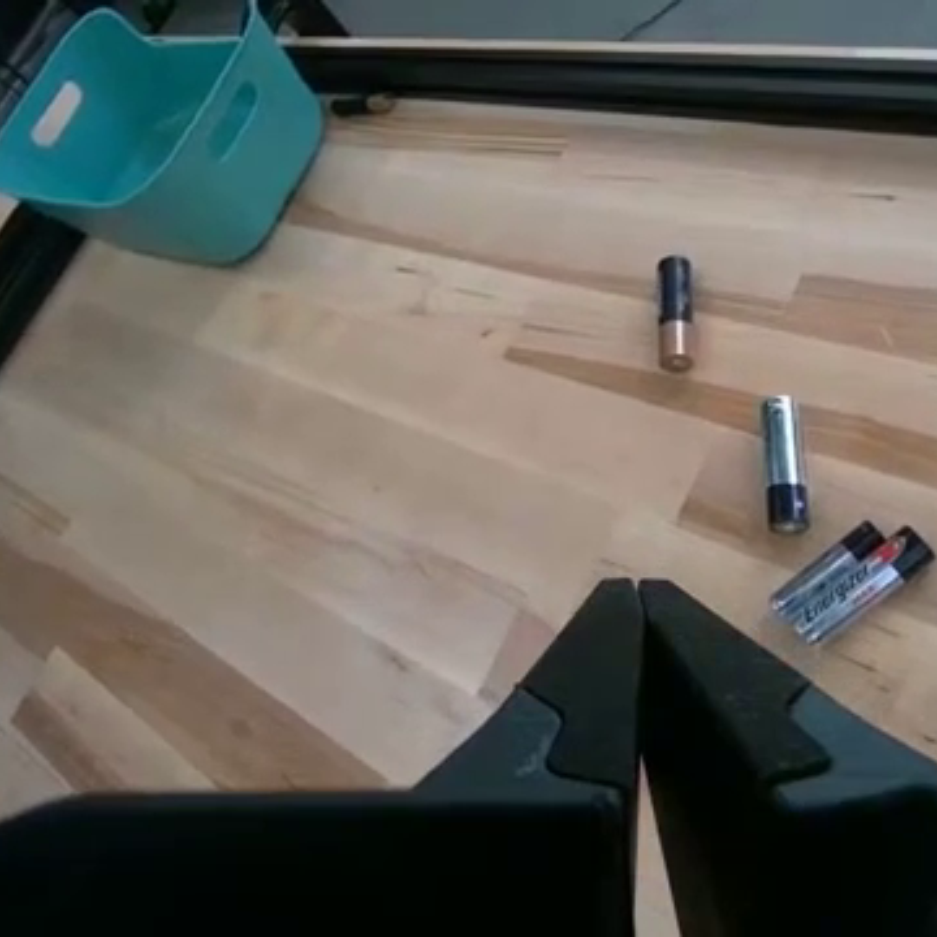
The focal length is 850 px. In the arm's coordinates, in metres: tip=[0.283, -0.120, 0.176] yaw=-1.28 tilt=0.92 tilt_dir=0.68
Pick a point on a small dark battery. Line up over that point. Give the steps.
Small dark battery: pixel (672, 269)
Where the gripper would land: (879, 781)
Offset right in the image ≈ -0.049 m
Offset up in the image ≈ 0.200 m
Image right, in the arm's axes = (cos(yaw), sin(yaw)) = (cos(-1.28), sin(-1.28)) = (0.287, -0.958)
Image up, in the arm's axes = (-sin(yaw), cos(yaw)) = (0.958, 0.287)
Move = offset right * image right + offset up * image up = -0.049 * (0.287, -0.958) + 0.200 * (0.958, 0.287) = (0.178, 0.104) m
Goal = tip + move = (0.283, -0.120) + (0.178, 0.104) = (0.461, -0.016) m
Length of the move = sqrt(0.178^2 + 0.104^2) = 0.206 m
Lined up to begin with (within 0.02 m)? 0.206 >= 0.02, so no
